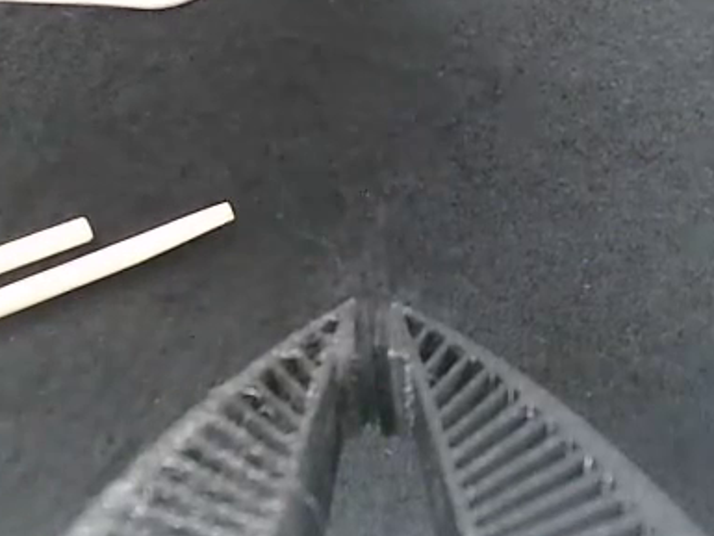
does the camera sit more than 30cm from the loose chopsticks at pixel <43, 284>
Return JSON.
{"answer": false}
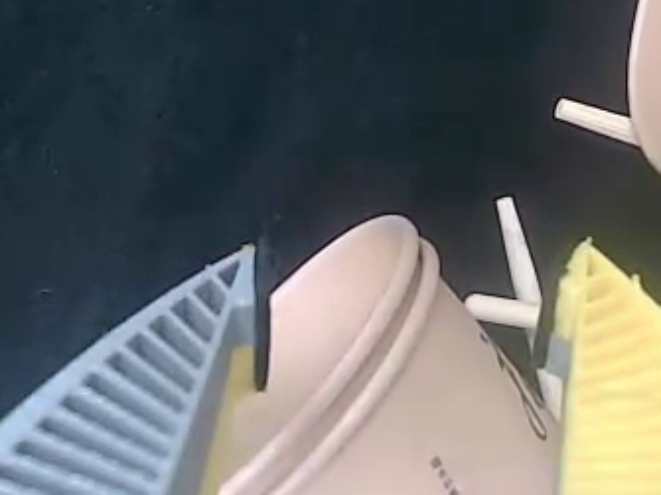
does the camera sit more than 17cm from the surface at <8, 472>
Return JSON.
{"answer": false}
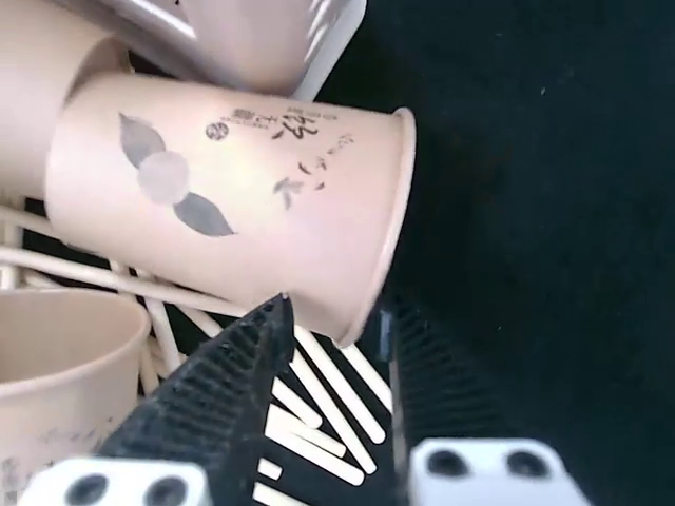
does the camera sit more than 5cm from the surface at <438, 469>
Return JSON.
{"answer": true}
